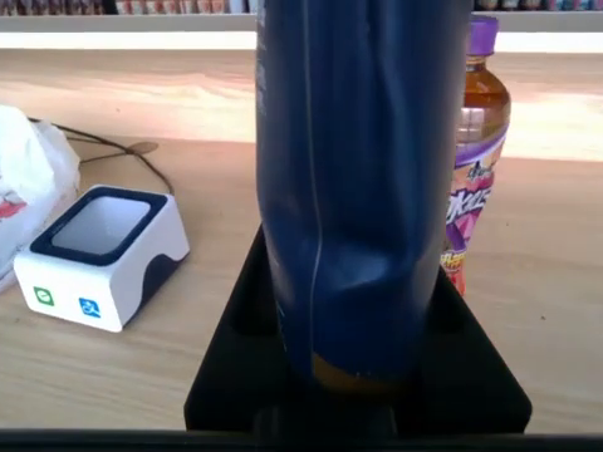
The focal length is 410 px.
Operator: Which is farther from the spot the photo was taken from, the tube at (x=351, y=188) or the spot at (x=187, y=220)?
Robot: spot at (x=187, y=220)
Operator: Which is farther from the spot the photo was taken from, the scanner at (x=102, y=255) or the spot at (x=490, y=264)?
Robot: spot at (x=490, y=264)
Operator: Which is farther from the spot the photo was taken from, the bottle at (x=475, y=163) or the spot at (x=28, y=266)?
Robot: spot at (x=28, y=266)
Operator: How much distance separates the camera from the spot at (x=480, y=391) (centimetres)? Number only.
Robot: 6.8
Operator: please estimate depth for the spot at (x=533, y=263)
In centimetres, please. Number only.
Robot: 38.2
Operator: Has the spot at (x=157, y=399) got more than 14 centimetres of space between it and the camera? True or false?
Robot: true
